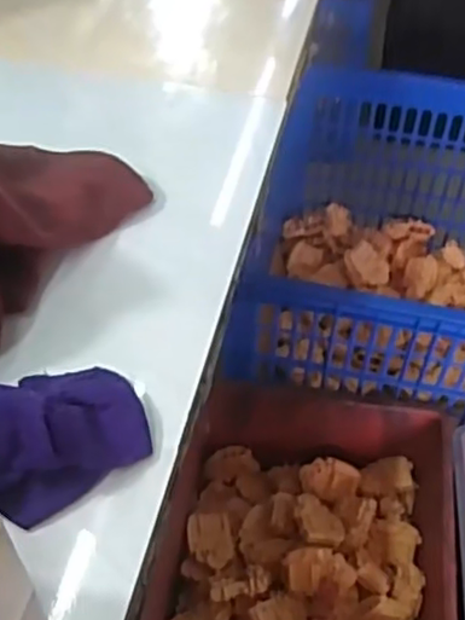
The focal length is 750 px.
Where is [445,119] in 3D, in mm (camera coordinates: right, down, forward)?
(402, -348, 1471)

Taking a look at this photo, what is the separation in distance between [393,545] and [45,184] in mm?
761

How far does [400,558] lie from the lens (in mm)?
1054

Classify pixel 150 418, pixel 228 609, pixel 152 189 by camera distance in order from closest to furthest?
1. pixel 150 418
2. pixel 152 189
3. pixel 228 609

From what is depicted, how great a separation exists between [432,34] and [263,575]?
1.354 m

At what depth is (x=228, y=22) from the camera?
83.2 centimetres

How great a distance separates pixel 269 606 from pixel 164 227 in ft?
2.035

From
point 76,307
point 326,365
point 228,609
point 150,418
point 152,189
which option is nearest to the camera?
point 150,418

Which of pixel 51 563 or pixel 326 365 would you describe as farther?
pixel 326 365

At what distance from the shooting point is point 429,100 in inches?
57.55

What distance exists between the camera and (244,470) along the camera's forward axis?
3.995 ft

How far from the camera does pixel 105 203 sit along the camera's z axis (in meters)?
0.582

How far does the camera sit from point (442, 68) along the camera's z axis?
6.101 feet

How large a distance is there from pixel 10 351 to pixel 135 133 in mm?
255

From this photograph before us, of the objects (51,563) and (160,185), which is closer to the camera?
(51,563)

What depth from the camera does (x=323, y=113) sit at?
149.8cm

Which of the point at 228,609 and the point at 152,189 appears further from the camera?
the point at 228,609

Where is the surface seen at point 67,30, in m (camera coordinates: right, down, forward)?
(-0.164, -0.270, 0.816)

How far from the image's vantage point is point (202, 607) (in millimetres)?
1002

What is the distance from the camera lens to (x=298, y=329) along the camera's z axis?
3.695 feet

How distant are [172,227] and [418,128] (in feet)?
3.376

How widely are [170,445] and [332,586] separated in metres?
0.625

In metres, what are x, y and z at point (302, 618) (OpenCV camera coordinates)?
(0.097, 0.430, 0.983)
